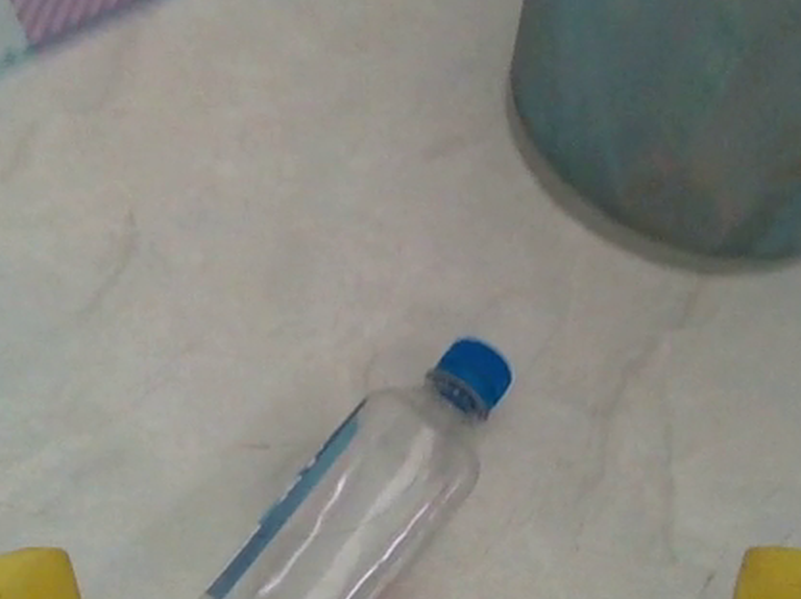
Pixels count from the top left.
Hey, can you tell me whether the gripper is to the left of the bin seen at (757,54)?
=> Yep
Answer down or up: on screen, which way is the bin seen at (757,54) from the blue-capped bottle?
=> Up
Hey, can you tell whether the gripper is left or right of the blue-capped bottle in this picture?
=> Right
